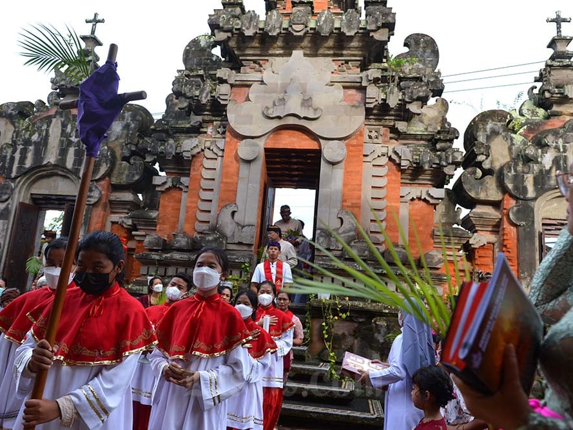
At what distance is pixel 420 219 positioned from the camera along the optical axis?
34.5ft

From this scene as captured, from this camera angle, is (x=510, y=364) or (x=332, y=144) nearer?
(x=510, y=364)

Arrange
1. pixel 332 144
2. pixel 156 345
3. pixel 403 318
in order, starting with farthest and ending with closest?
pixel 332 144, pixel 403 318, pixel 156 345

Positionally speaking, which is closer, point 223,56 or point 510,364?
point 510,364

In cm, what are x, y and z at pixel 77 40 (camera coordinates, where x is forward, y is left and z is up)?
(346, 153, 127)

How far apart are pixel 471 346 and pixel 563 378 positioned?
330 millimetres

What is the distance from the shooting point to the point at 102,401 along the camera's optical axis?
2.64 metres

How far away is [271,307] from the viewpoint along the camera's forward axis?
668 centimetres

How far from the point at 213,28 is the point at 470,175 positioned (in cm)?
729

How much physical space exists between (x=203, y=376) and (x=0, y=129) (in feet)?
43.3

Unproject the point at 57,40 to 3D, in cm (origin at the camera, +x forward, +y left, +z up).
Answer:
(335, 162, 123)

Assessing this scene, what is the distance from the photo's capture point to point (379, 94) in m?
10.6

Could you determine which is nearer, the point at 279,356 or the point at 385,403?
the point at 385,403

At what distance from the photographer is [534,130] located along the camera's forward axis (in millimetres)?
12544

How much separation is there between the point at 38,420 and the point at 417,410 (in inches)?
112

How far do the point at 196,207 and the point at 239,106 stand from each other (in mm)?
2526

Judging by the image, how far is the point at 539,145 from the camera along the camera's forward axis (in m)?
12.2

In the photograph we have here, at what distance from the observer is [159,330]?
3.80 meters

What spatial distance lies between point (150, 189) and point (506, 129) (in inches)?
383

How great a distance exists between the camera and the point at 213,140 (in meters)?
11.1

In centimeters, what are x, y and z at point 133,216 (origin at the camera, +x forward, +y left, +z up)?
(1212, 392, -5)

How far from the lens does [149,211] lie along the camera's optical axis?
1215 cm

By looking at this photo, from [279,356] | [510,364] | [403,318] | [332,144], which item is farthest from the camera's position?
[332,144]
